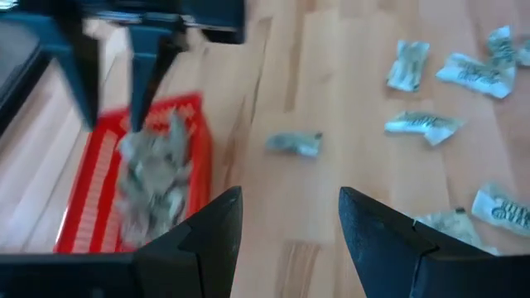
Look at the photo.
**side-to-side offset of the crinkly wrapper @ (403, 79) from fingertips
[mm] Answer in a sentence.**
I'd say 121 millimetres right.

**Does the end effector need a leftward or rightward shift to align with the red latticed basket @ (89, 233)? Tell me briefly.**
Left, I think.

**Camera-to-red latticed basket @ (89, 233) range in mm? Tell me briefly.**
Estimated at 225 millimetres.

**How much does the wrist need to advance for the fingertips to be even with the crinkly wrapper @ (403, 79) in mm? Tell me briefly.**
Approx. 171 millimetres.

**In the gripper's own frame, where vertically is the crinkly wrapper @ (403, 79) compared with the gripper's line of pointing in mm? Tell me briefly.**
A correction of 33 millimetres up.

